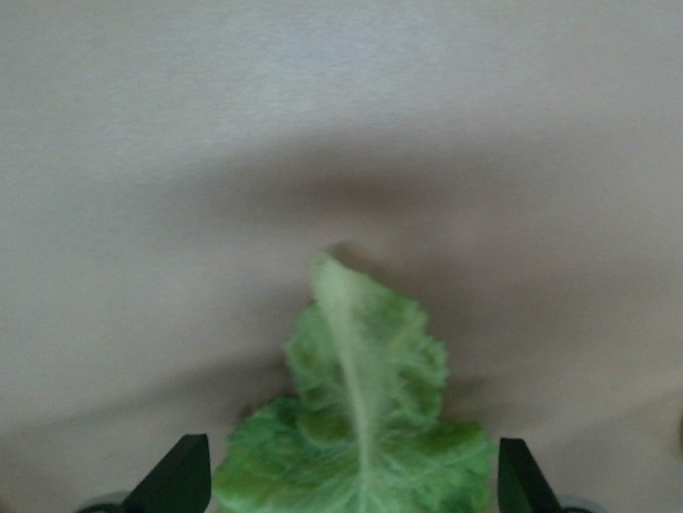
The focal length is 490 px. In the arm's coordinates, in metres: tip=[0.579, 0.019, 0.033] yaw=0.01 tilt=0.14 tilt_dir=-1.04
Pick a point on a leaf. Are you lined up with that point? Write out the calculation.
Leaf: at (344, 478)
Going straight down, the gripper lands at: (358, 417)
Offset right in the picture ≈ -0.006 m
Offset up in the picture ≈ -0.027 m
Picture right, in the arm's axes = (cos(yaw), sin(yaw)) = (cos(0.01), sin(0.01)) = (1.000, 0.010)
Picture up, in the arm's axes = (-sin(yaw), cos(yaw)) = (-0.010, 1.000)
Move = offset right × picture right + offset up × picture up = -0.006 × (1.000, 0.010) + (-0.027) × (-0.010, 1.000) = (-0.006, -0.027) m
New position = tip + move = (0.579, 0.019) + (-0.006, -0.027) = (0.573, -0.008) m
Distance to move = √((-0.006)² + (-0.027)²) = 0.028 m
Lined up (within 0.02 m)? 0.028 ≥ 0.02, so no
